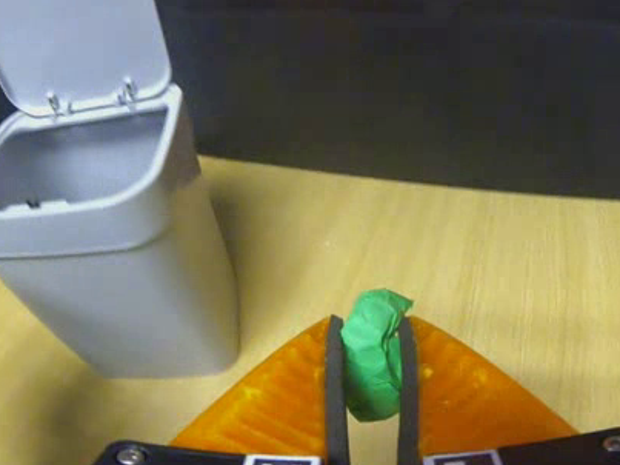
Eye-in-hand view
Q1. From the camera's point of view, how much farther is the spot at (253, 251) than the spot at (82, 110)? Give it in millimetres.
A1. about 186 mm

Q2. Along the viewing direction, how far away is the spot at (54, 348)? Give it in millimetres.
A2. about 616 mm

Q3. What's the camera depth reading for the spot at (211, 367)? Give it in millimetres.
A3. about 540 mm

